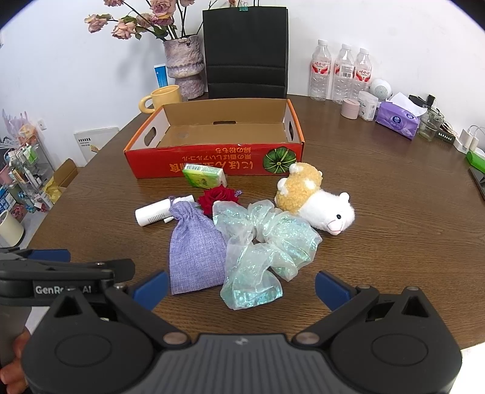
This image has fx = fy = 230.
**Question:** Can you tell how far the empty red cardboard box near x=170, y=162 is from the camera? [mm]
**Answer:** Around 392 mm

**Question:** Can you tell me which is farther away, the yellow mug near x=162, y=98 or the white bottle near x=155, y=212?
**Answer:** The yellow mug

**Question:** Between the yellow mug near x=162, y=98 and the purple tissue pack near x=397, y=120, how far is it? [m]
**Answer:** Around 0.722 m

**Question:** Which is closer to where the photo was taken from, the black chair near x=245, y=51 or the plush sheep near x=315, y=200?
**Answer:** The plush sheep

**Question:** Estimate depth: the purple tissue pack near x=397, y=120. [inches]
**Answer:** Around 20.2 in

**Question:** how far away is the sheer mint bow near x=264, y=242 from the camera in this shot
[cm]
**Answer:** Around 26.9 cm

